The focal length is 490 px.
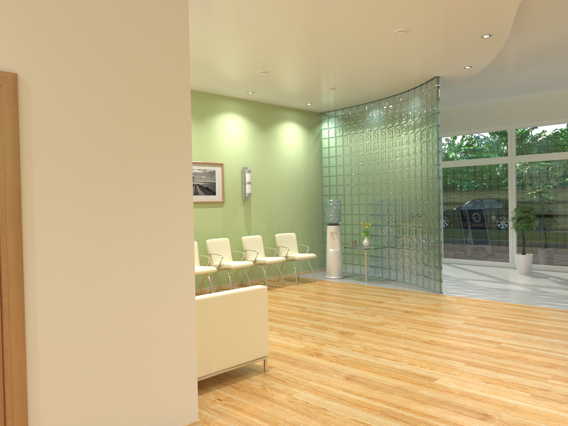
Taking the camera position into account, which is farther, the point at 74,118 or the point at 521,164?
the point at 521,164

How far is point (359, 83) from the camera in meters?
7.88

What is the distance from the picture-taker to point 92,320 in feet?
8.90

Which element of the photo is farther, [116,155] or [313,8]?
[313,8]

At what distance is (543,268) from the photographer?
32.4 feet

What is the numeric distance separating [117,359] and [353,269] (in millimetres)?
7449

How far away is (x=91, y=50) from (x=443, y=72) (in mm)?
5860

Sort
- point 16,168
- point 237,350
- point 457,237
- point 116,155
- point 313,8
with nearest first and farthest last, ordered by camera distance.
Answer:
point 16,168 → point 116,155 → point 237,350 → point 313,8 → point 457,237

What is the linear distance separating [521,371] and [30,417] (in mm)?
3684

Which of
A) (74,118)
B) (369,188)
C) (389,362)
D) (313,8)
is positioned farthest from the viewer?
(369,188)

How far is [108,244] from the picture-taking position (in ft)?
9.13

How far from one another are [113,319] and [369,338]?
3147 mm

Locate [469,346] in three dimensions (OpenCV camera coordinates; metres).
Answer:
(1.84, 1.32, 4.87)

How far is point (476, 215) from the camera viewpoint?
427 inches

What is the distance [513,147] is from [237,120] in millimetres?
5793

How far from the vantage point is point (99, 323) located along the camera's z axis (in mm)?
2743

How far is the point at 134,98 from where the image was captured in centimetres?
290

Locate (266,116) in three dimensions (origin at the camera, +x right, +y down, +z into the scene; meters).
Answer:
(-0.33, -1.82, 9.30)

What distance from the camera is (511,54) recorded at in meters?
6.96

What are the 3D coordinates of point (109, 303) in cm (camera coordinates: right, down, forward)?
(-99, 51, 278)

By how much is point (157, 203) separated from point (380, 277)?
692 centimetres

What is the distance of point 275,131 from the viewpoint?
31.1 feet

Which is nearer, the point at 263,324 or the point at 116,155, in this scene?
the point at 116,155
